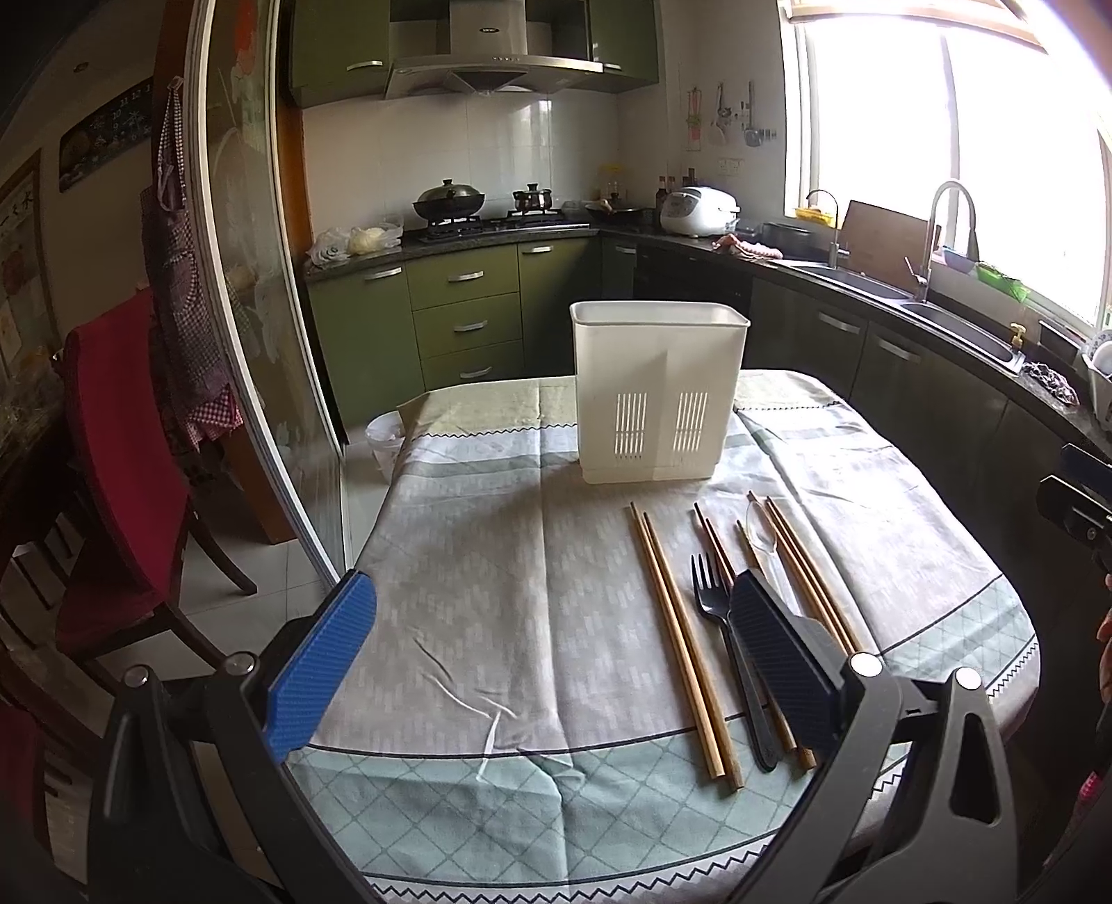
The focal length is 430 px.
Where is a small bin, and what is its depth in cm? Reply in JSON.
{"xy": [658, 368], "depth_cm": 32.8}
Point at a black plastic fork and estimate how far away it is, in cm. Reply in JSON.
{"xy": [712, 594], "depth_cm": 28.5}
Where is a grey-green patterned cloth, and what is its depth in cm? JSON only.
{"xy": [504, 745], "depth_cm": 20.6}
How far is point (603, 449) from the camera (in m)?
0.377
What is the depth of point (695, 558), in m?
0.320
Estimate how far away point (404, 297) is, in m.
1.551
